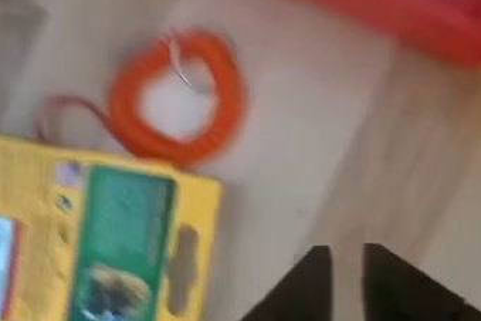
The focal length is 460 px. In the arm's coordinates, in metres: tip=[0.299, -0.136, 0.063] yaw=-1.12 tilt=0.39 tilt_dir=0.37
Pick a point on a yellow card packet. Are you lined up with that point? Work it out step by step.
Yellow card packet: pixel (51, 237)
Going straight down, the gripper lands at: (327, 240)
Gap right in the image ≈ -0.102 m
Gap up in the image ≈ 0.001 m
Image right, in the arm's axes = (cos(yaw), sin(yaw)) = (cos(-1.12), sin(-1.12)) = (0.436, -0.900)
Image up, in the arm's axes = (-sin(yaw), cos(yaw)) = (0.900, 0.436)
Move = gap right × image right + gap up × image up = -0.102 × (0.436, -0.900) + 0.001 × (0.900, 0.436) = (-0.044, 0.092) m
New position = tip + move = (0.299, -0.136) + (-0.044, 0.092) = (0.255, -0.044) m
Distance to move = √((-0.044)² + 0.092²) = 0.102 m
Lined up (within 0.02 m)? 0.102 ≥ 0.02, so no
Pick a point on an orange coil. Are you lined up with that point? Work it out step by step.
Orange coil: pixel (179, 95)
Going straight down, the gripper lands at: (327, 240)
Gap right in the image ≈ -0.059 m
Gap up in the image ≈ 0.057 m
Image right, in the arm's axes = (cos(yaw), sin(yaw)) = (cos(-1.12), sin(-1.12)) = (0.436, -0.900)
Image up, in the arm's axes = (-sin(yaw), cos(yaw)) = (0.900, 0.436)
Move = gap right × image right + gap up × image up = -0.059 × (0.436, -0.900) + 0.057 × (0.900, 0.436) = (0.026, 0.078) m
New position = tip + move = (0.299, -0.136) + (0.026, 0.078) = (0.325, -0.058) m
Distance to move = √(0.026² + 0.078²) = 0.082 m
Lined up (within 0.02 m)? 0.082 ≥ 0.02, so no
